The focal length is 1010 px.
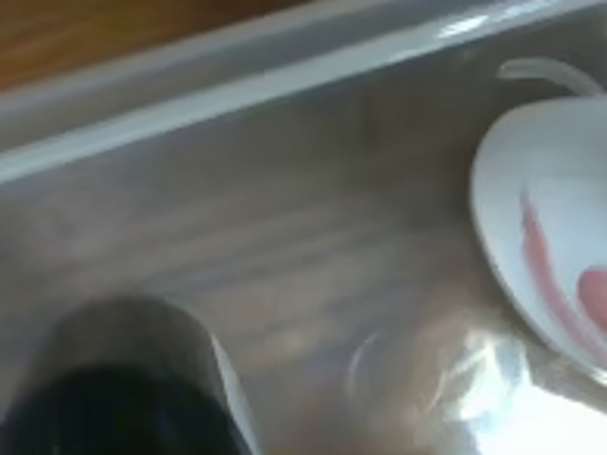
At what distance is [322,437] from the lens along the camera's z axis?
0.649 feet

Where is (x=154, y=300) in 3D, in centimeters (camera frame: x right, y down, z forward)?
(-2.8, 1.4, 18.5)

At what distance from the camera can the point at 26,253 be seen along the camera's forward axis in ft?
0.580

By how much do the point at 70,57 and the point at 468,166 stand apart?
3.08 inches

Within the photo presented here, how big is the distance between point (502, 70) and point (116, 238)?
0.080 m

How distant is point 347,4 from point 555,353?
0.267ft

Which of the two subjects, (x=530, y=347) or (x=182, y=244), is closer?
(x=182, y=244)

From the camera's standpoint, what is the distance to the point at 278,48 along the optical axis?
189mm

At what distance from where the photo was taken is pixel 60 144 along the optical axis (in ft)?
0.583

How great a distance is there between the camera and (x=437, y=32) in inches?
7.83

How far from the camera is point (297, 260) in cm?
19.3

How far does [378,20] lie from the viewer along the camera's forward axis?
195 millimetres

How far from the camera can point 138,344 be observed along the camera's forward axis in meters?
0.184

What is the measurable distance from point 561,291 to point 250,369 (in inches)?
2.26

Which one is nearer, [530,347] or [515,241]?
[515,241]

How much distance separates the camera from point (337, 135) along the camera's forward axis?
7.64 inches

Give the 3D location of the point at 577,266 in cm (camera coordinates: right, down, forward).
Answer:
(4.4, 0.7, 17.3)

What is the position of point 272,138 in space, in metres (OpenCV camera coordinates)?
(-0.006, -0.016, 0.190)

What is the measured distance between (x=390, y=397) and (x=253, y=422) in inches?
1.12
